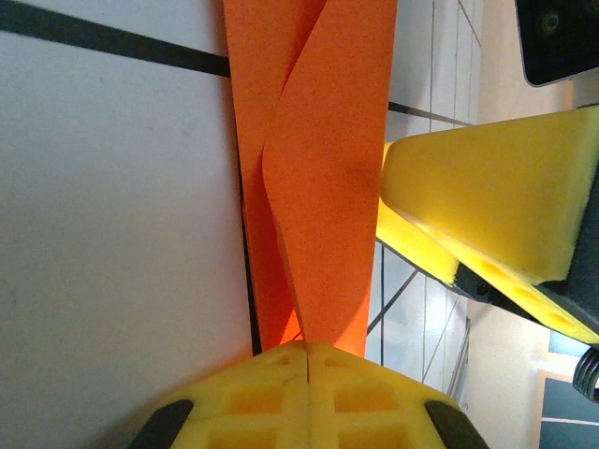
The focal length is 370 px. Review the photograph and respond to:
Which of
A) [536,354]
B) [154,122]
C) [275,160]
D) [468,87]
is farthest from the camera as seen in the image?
[536,354]

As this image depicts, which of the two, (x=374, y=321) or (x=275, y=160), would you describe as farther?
(x=374, y=321)

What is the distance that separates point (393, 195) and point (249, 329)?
48mm

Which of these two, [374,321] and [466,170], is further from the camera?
[374,321]

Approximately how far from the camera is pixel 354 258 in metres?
0.10

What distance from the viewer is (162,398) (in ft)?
0.23

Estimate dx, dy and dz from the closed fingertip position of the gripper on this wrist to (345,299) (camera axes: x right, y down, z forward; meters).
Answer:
(0.012, -0.014, 0.007)

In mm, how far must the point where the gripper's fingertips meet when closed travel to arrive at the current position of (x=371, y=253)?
34

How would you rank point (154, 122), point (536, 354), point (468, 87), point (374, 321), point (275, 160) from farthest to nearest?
point (536, 354)
point (468, 87)
point (374, 321)
point (275, 160)
point (154, 122)

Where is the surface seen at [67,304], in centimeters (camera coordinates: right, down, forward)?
(-3.4, 1.1, 5.4)

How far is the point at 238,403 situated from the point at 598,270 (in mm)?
72

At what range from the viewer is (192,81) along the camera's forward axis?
7.1 centimetres

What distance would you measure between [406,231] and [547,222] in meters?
0.06

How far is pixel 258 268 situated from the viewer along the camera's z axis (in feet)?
0.30

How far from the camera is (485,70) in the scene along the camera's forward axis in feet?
1.68

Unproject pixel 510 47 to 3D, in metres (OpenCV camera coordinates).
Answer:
(0.288, -0.243, 0.496)

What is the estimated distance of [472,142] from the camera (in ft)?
0.24

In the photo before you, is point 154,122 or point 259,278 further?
point 259,278

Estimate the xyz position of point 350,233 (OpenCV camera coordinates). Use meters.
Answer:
(0.014, 0.002, 0.099)

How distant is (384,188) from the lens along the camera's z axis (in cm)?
8.4

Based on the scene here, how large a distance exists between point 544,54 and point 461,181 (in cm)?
10.5

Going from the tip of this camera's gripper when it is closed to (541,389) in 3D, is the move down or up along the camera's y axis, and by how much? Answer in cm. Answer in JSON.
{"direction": "down", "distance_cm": 21.9}

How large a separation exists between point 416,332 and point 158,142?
24.0cm

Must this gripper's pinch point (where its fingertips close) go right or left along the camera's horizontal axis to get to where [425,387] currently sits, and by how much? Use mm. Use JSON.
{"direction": "right", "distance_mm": 22}

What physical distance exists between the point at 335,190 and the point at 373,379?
0.05 metres

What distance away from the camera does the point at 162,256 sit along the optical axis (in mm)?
68

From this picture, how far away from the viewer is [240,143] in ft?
0.27
